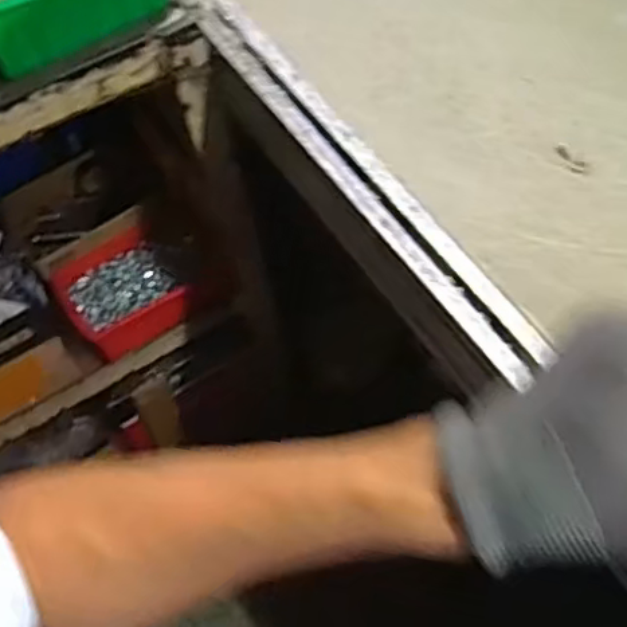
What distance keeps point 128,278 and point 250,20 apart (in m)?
0.414

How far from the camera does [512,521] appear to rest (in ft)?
0.921

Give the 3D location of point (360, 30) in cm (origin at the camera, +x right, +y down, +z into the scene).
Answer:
(4.2, -25.0, 72.3)

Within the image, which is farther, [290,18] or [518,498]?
[290,18]

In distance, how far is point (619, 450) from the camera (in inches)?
10.63

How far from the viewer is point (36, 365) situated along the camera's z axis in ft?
3.357

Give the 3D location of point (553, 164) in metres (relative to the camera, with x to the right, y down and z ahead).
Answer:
(0.181, -0.113, 0.621)

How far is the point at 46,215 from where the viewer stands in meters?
1.091

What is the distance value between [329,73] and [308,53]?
3.4 cm

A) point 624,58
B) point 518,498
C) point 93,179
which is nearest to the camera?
point 518,498

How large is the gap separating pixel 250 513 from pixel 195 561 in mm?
36

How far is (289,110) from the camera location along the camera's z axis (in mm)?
671

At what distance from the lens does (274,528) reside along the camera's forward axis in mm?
325

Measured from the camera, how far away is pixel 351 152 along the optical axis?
0.642 m

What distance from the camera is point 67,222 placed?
1.109 meters

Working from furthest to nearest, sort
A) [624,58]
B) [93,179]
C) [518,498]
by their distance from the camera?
[93,179] > [624,58] > [518,498]

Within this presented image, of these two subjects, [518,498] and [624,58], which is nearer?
[518,498]

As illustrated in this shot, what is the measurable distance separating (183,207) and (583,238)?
0.569 metres

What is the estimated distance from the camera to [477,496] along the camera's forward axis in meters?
0.285

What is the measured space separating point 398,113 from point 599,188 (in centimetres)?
16.8

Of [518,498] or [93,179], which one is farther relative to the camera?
[93,179]

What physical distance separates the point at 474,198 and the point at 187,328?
1.679 ft

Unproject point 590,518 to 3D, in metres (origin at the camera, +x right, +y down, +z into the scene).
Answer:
(0.091, 0.067, 0.273)
